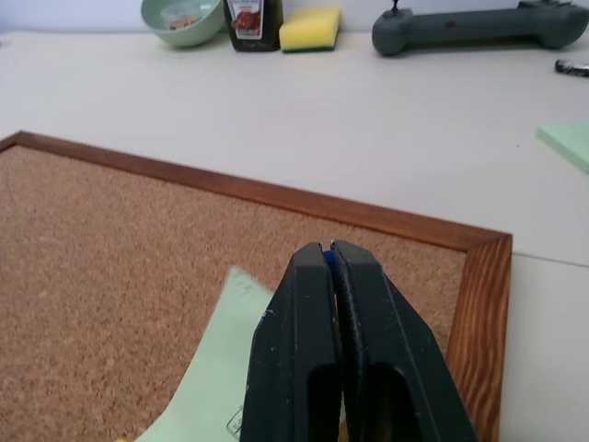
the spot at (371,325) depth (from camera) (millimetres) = 63
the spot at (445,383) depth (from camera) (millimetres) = 55
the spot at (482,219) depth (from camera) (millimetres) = 198
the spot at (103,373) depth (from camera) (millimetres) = 140
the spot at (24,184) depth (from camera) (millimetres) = 259
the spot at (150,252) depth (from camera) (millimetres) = 189
